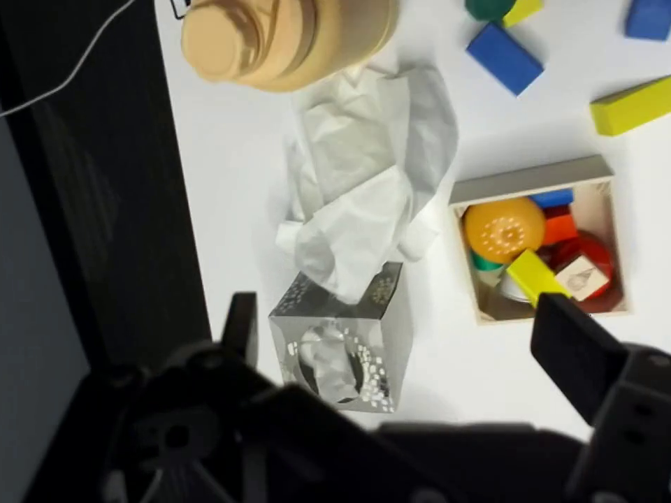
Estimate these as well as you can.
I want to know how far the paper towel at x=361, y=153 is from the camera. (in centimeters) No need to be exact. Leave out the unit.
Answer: 49
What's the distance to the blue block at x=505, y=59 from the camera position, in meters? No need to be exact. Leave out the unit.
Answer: 0.45
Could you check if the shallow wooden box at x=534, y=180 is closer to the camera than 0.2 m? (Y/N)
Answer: N
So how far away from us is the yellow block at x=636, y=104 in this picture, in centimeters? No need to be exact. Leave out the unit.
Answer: 45
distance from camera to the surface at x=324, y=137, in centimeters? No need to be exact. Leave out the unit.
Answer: 49
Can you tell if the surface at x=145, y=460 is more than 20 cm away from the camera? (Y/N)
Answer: N
